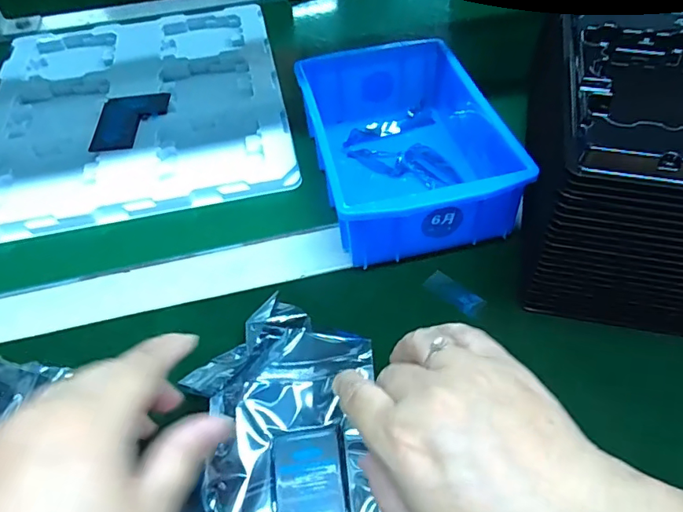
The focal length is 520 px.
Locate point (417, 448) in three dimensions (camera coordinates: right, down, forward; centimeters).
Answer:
(2.8, 7.1, 19.0)

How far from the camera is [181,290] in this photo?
37.9 cm

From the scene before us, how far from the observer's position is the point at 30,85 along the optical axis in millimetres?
554

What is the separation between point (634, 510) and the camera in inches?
6.66

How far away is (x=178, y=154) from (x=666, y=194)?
0.382 metres

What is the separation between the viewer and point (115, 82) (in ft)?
1.785

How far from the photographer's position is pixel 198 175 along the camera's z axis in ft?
1.478

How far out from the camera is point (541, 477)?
0.579 feet

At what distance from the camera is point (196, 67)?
56.1 centimetres

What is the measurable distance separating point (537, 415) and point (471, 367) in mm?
31

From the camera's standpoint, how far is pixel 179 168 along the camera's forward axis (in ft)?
1.502

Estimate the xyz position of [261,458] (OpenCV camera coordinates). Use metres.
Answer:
(-0.043, 0.108, 0.281)

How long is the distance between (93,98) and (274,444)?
16.62 inches

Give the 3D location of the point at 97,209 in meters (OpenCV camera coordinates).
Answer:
(-0.192, -0.037, 0.420)

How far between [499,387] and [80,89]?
52.6 cm

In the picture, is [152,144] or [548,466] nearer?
[548,466]

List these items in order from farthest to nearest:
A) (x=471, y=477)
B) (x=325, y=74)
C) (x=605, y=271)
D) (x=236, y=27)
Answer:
(x=236, y=27) > (x=325, y=74) > (x=605, y=271) > (x=471, y=477)

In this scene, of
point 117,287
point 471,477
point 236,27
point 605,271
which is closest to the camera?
point 471,477

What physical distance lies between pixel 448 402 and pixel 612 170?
0.145 m

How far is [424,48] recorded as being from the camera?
0.461m

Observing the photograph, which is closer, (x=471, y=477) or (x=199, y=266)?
(x=471, y=477)

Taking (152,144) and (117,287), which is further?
(152,144)

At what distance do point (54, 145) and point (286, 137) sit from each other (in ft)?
0.724
